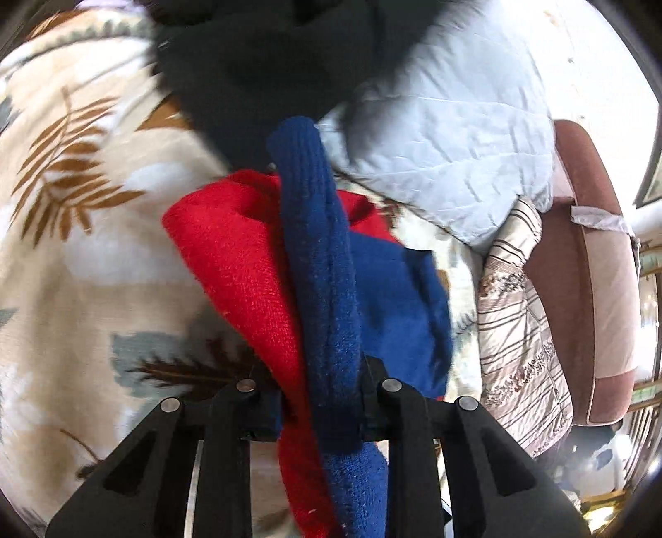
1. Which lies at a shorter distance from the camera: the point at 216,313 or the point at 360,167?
the point at 216,313
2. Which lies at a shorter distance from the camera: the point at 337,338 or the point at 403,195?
the point at 337,338
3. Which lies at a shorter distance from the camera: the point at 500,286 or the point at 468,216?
the point at 468,216
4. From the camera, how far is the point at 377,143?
25 cm
